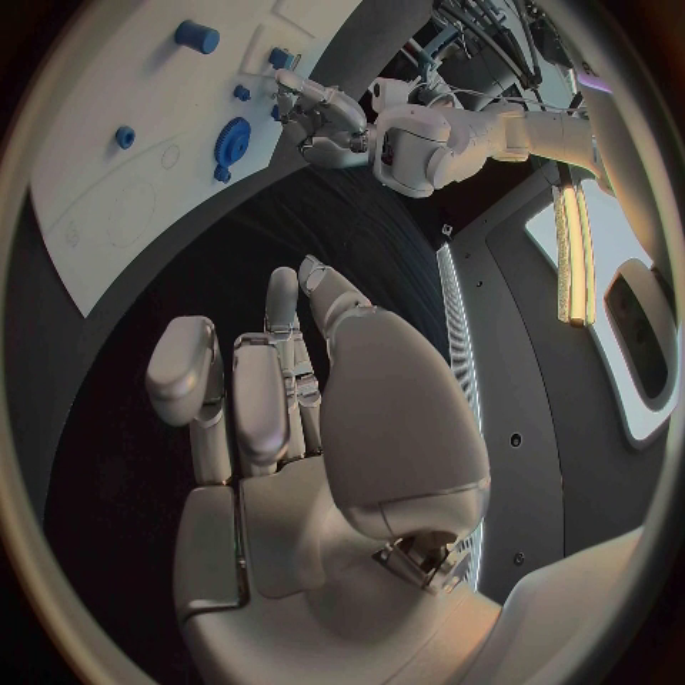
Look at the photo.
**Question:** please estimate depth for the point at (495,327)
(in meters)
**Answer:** 1.4

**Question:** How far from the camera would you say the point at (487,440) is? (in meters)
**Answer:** 1.0

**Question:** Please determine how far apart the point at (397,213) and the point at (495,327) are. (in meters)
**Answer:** 1.5

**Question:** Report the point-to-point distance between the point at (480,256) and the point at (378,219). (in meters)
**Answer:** 1.4

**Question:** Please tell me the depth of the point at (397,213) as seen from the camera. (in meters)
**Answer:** 2.1

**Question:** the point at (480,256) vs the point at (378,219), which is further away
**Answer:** point at (480,256)

